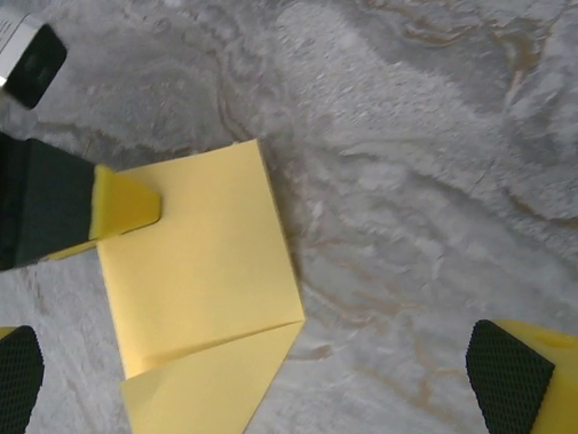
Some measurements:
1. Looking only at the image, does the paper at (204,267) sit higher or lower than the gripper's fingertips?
higher
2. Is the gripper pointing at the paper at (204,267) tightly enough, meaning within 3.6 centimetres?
no
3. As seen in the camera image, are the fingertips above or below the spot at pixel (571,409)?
above
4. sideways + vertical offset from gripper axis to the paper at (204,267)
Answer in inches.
0.9 inches to the left, 2.7 inches down
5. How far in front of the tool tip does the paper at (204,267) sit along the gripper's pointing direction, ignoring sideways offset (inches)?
4.7 inches
